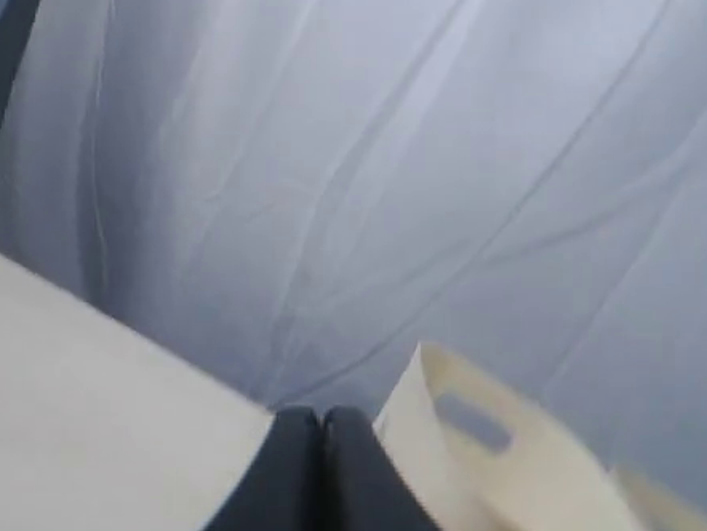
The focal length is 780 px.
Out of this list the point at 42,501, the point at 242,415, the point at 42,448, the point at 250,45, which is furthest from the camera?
the point at 250,45

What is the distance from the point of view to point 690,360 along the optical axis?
2.834 feet

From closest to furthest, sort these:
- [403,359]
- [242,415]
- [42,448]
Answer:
[42,448] → [242,415] → [403,359]

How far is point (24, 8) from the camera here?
2.918ft

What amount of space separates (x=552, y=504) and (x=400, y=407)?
0.170m

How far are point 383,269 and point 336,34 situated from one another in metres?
0.245

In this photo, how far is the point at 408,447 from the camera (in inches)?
19.37

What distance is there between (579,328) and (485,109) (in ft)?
0.842

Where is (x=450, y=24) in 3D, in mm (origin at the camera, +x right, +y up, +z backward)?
(94, 234, -769)

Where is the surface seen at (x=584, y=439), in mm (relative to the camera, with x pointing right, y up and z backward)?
(253, -190, -887)

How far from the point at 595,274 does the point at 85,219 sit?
58.0 centimetres

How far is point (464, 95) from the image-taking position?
0.784 metres

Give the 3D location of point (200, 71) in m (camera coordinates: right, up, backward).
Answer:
(-0.160, 0.203, -0.814)

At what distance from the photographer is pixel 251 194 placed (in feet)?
2.716

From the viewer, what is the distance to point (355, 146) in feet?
2.633

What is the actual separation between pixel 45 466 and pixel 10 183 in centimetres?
55.6

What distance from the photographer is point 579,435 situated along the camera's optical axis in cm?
88.6

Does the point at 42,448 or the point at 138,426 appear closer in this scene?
the point at 42,448

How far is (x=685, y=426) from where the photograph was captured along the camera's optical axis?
2.895 ft

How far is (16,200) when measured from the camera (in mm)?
940

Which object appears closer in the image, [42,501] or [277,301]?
[42,501]

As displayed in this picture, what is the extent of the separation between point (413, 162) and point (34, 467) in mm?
476
